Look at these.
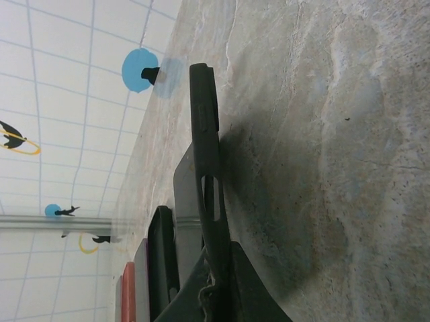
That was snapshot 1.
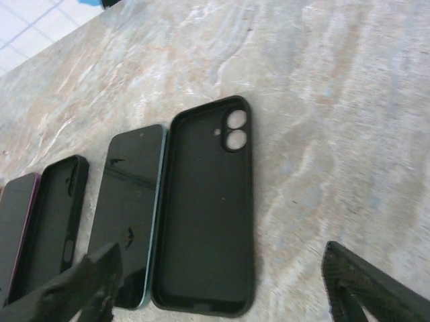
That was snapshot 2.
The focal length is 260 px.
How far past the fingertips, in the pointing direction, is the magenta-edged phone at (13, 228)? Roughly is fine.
The magenta-edged phone at (13, 228): 15 cm.
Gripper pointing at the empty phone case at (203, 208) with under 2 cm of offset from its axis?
No
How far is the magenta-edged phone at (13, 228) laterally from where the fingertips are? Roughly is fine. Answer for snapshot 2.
That's 23 cm to the left.
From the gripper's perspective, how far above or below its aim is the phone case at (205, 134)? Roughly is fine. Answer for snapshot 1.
I'd say 4 cm up.
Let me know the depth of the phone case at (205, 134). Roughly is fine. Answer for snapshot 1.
I'd estimate 11 cm.
